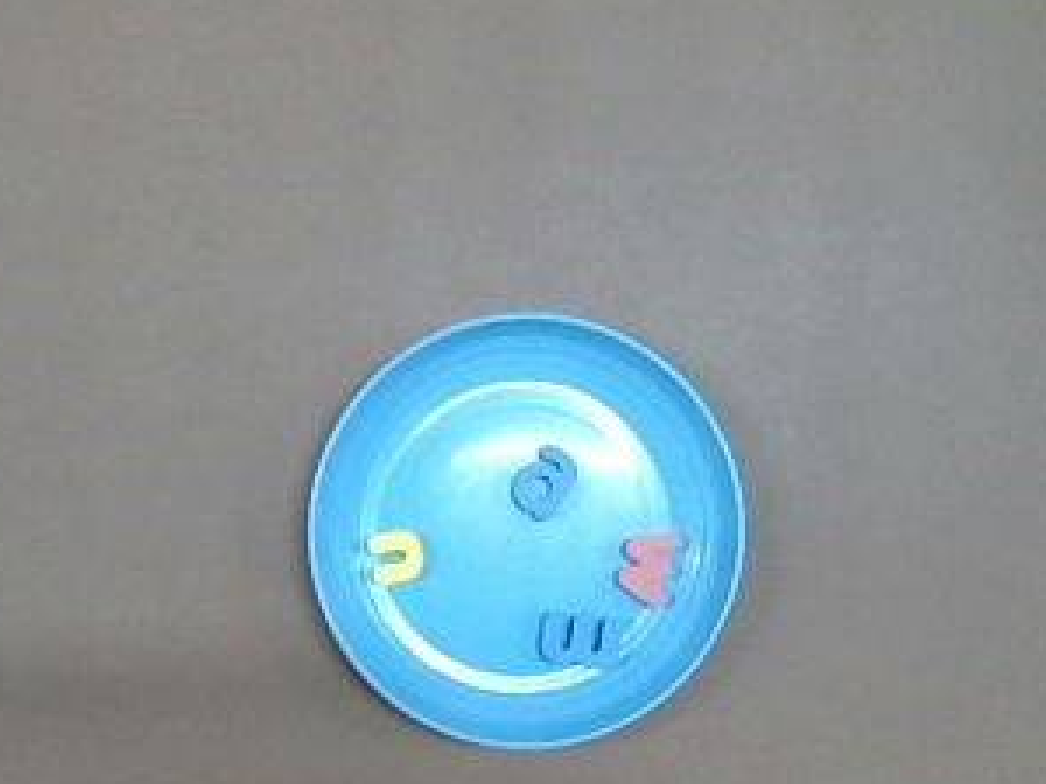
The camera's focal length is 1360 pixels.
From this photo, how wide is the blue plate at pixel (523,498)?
Something like 0.197 m.

